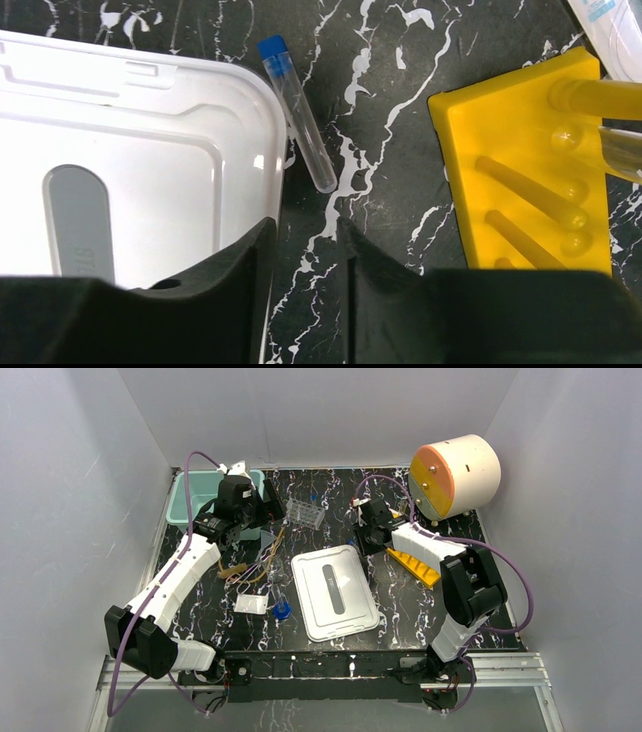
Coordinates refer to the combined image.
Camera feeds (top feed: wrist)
Q1. Q: lateral offset of the capped tube seen at <299, 113> from the end effector's fingertips. (in millimetres)
A1. Left: 3 millimetres

